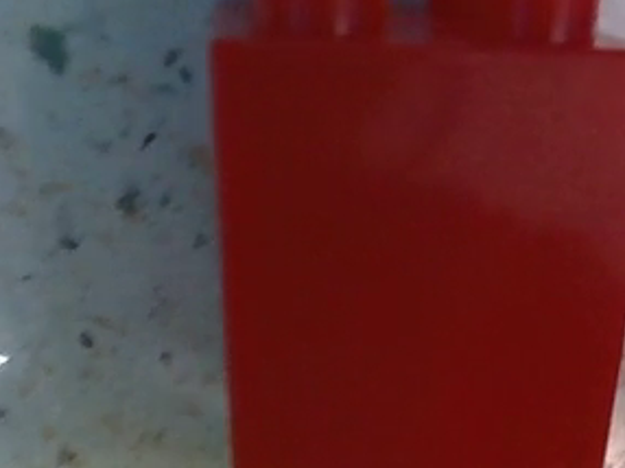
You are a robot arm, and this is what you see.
Query: Identify whichever of point (529, 344) and point (51, 36) lies farther from the camera. Tell me briefly.
Result: My answer is point (51, 36).
Query: Which has the lower depth value, point (160, 121) or point (431, 226)? Tell me briefly.
Result: Point (431, 226), it seems.
Query: Can you tell if point (171, 298) is closer to the camera than point (407, 27)?
Result: No
Query: I'd like the distance from the camera to point (171, 154). Tell me briefly.
Result: The depth is 89 mm.
